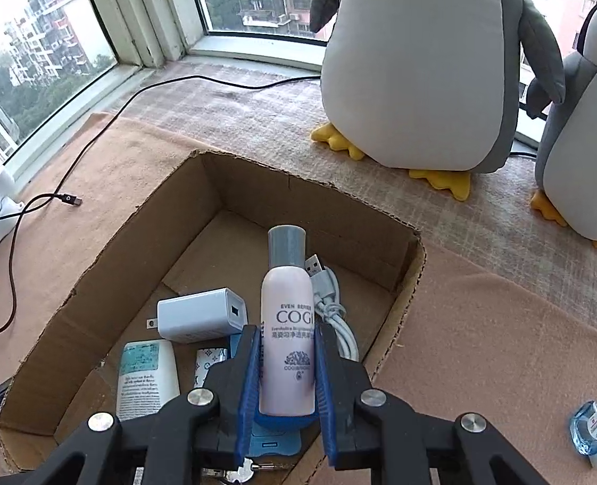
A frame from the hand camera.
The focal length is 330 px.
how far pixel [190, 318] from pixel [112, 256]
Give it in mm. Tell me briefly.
Measured point to point, pixel [190, 318] and pixel [112, 256] are 68 mm apart.
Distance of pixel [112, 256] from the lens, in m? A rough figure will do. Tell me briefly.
The z-distance from the camera to pixel [112, 256] is 0.19 m.
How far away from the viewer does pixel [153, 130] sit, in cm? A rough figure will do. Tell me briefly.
The camera is separated from pixel [153, 130] by 34 cm.
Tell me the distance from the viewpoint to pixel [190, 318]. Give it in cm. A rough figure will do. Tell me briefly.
Looking through the camera, pixel [190, 318] is about 18 cm away.
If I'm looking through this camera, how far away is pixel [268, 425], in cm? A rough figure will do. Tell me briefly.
From the viewpoint of this photo, pixel [268, 425] is 16 cm away.
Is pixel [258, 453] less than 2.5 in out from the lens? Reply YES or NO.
NO
